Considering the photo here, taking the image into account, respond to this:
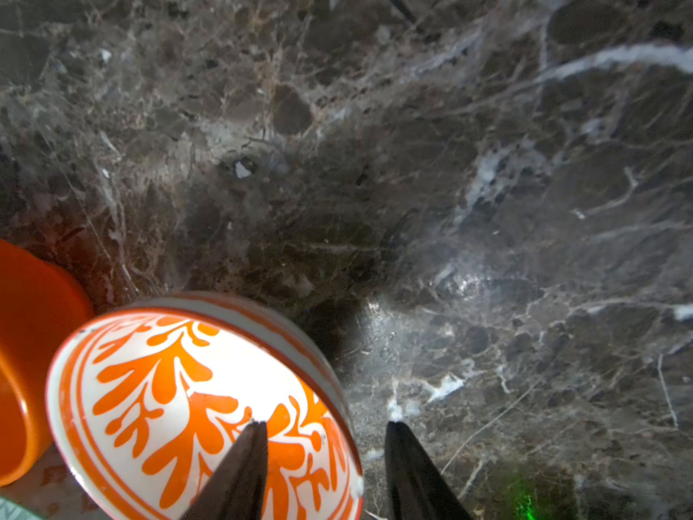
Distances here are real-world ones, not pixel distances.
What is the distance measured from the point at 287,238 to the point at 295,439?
90mm

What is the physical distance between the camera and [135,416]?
123 mm

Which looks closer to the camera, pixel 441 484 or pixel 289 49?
pixel 441 484

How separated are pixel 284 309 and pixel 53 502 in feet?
0.47

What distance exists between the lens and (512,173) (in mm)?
116

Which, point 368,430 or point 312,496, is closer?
point 312,496

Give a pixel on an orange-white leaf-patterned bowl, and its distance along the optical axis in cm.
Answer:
(189, 404), 13.9 cm

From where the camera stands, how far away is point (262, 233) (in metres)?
0.13

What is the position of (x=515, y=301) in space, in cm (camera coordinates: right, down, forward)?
(7.1, 1.7, 13.1)

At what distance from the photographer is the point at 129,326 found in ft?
0.32

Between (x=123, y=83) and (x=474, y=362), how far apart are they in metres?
0.19

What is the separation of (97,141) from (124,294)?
0.235ft

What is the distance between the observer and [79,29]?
11.1 centimetres

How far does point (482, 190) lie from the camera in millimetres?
119

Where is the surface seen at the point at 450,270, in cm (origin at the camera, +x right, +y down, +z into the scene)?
(4.4, 0.4, 13.0)

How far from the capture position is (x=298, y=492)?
0.411ft

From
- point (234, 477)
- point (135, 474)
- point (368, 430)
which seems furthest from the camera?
point (368, 430)

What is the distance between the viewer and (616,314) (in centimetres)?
13.0
